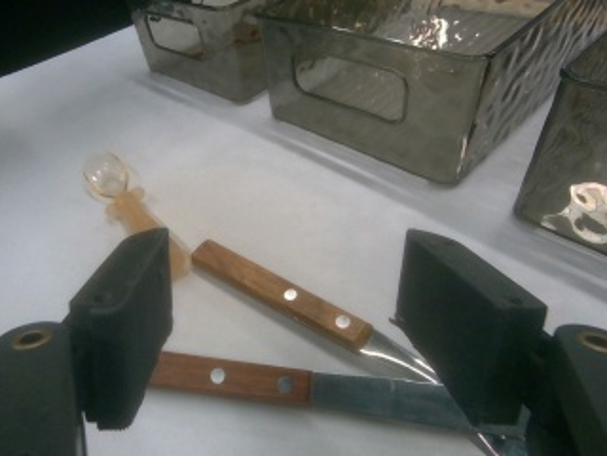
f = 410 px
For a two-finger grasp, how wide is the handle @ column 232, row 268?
1.4 centimeters.
